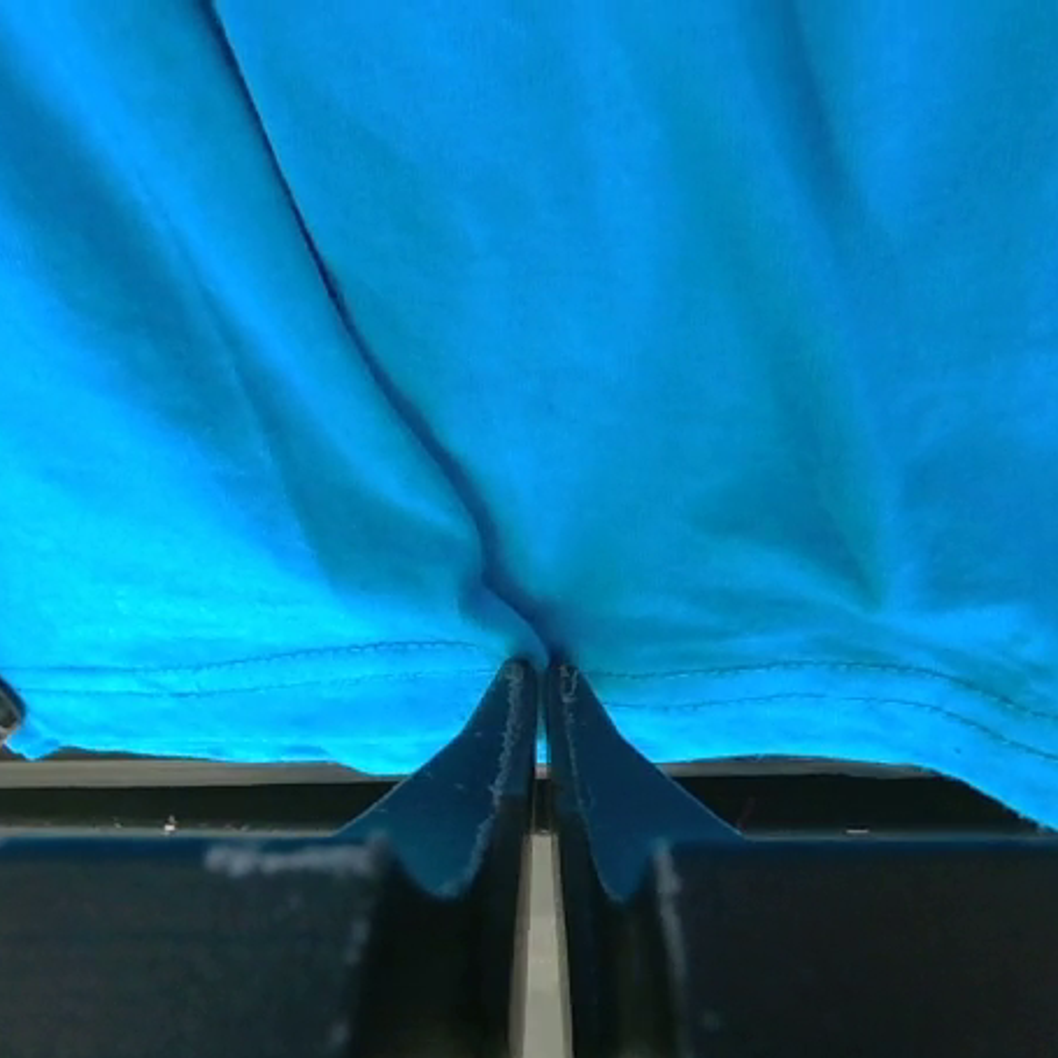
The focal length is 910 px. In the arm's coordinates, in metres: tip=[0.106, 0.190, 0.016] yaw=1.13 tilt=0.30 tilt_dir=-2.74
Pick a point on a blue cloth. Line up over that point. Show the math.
Blue cloth: at (287, 366)
Going straight down, the gripper lands at: (540, 685)
Gap right in the image ≈ -0.035 m
Gap up in the image ≈ 0.053 m
Image right, in the arm's axes = (cos(yaw), sin(yaw)) = (cos(1.13), sin(1.13)) = (0.427, 0.904)
Image up, in the arm's axes = (-sin(yaw), cos(yaw)) = (-0.904, 0.427)
Move = gap right × image right + gap up × image up = -0.035 × (0.427, 0.904) + 0.053 × (-0.904, 0.427) = (-0.063, -0.009) m
Target = tip + move = (0.106, 0.190) + (-0.063, -0.009) = (0.043, 0.181) m
Length of the move = √((-0.063)² + (-0.009)²) = 0.064 m
Lined up before the move (within 0.02 m)? 0.064 ≥ 0.02, so no
